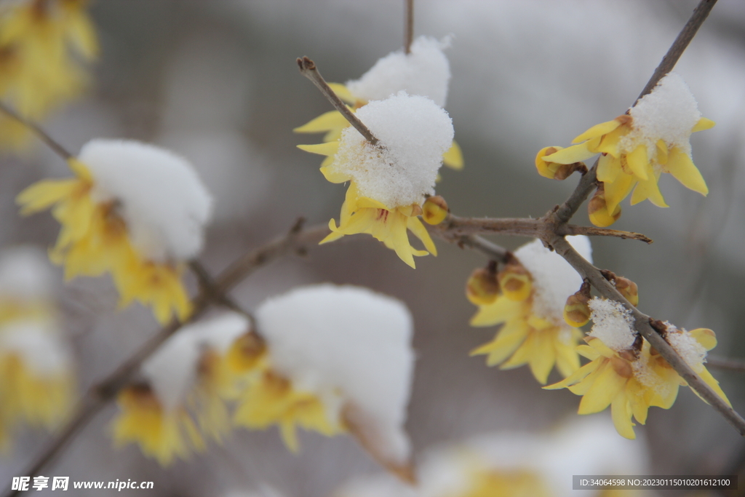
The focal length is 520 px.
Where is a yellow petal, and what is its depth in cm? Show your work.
Location: (324, 123)
Edges: (292, 130), (345, 118)
Apparent span = sqrt((345 - 292)**2 + (130 - 118)**2) = 54 px
Real span ~ 1.1 cm
Depth = focal length * real span / apparent span = 520 * 1.1 / 54 = 10.6 cm
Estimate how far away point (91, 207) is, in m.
0.124
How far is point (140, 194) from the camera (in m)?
0.129
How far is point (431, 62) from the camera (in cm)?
10.4
